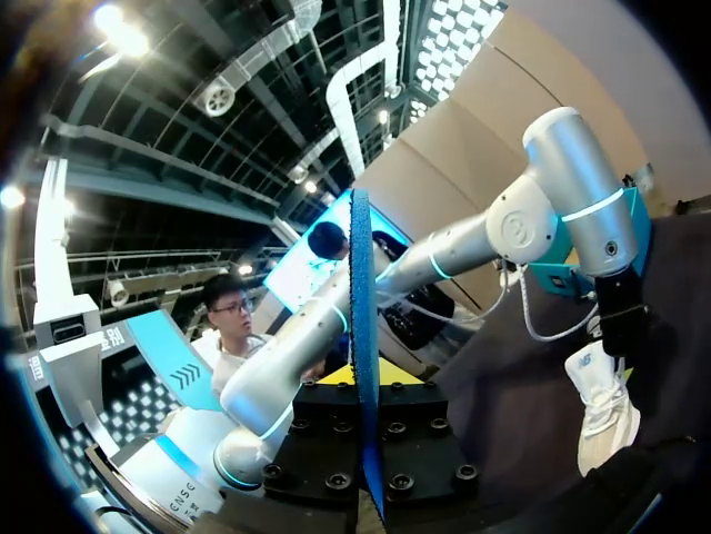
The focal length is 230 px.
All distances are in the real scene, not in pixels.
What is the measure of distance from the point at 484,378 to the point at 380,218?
152.3cm

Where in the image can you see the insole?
(361, 334)

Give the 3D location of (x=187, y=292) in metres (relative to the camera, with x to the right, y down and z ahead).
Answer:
(-5.544, 0.554, 5.440)

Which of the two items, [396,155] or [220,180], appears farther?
[220,180]

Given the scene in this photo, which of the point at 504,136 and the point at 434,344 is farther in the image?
the point at 504,136

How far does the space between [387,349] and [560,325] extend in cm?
184.5

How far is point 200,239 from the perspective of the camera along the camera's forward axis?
5449 millimetres

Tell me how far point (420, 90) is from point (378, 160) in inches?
189.81

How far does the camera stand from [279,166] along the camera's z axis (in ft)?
18.989

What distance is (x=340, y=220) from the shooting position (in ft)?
5.878

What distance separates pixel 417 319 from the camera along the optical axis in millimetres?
1260

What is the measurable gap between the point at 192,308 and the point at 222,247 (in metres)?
2.320

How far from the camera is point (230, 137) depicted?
4082 millimetres

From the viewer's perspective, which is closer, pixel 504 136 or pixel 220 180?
pixel 504 136

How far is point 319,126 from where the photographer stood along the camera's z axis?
544.6 cm

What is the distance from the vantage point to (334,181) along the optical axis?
7.300 m

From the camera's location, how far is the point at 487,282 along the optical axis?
2.013m

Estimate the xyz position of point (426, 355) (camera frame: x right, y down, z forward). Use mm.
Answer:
(336, 502, 1353)

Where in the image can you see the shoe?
(606, 406)
